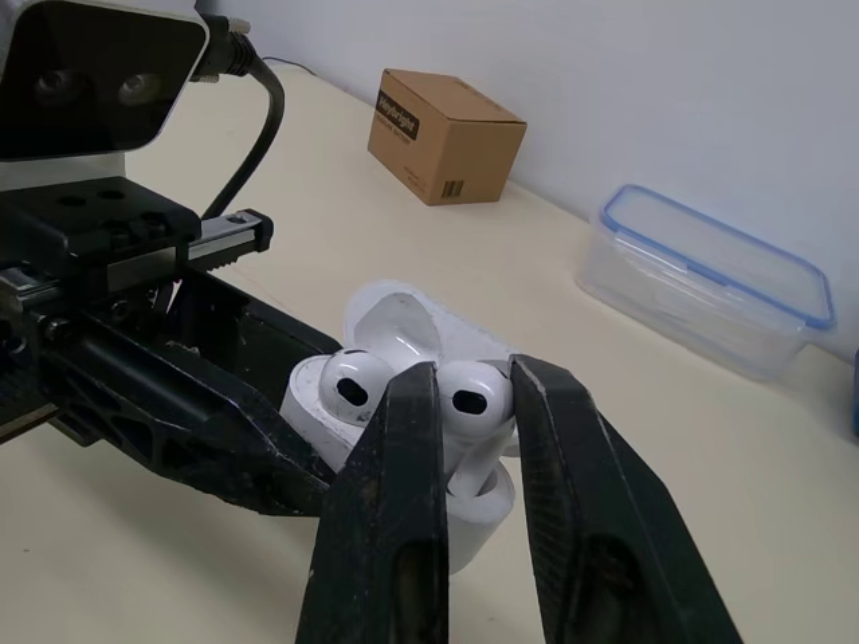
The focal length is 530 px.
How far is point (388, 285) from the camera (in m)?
0.12
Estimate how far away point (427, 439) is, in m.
0.07
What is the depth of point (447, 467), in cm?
10.1
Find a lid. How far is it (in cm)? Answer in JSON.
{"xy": [705, 242], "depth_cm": 55.7}
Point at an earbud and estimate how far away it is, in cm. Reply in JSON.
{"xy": [353, 381], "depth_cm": 10.1}
